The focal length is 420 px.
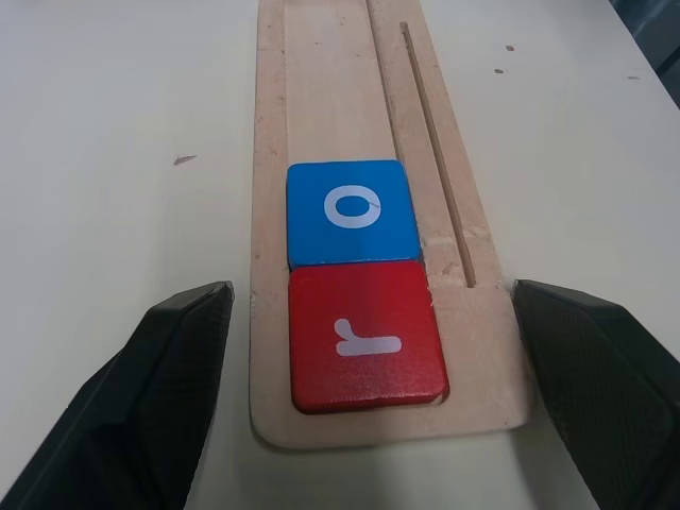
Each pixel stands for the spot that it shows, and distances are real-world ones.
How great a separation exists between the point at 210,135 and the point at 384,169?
2.14 inches

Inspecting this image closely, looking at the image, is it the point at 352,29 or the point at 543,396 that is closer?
the point at 543,396

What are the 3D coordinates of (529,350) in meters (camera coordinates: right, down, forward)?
(0.042, 0.021, 0.094)

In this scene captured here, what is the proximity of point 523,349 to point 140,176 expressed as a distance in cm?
10.7

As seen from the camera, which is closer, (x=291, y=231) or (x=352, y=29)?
(x=291, y=231)

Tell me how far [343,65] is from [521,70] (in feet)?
0.199

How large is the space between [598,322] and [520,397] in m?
0.022

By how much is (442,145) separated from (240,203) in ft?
0.189

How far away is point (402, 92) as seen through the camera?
0.417 ft

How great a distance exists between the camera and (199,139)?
0.123m

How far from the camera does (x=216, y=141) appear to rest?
123 millimetres

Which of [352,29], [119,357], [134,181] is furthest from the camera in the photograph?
[352,29]

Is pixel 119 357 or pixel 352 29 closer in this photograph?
pixel 119 357

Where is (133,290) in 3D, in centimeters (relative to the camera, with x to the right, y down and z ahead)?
(-4.9, 0.8, 9.9)

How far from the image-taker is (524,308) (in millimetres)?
96

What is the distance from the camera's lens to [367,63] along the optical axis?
136 mm

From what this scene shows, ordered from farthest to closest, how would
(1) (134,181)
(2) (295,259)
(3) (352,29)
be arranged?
1. (3) (352,29)
2. (1) (134,181)
3. (2) (295,259)

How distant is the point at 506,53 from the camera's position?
146mm

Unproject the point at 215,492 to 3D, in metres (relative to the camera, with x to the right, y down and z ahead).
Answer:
(-0.023, 0.044, 0.078)

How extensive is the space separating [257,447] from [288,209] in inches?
2.03

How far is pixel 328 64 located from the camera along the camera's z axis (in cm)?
13.6

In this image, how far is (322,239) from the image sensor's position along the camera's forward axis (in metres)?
0.095

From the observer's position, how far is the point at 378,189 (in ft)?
0.336
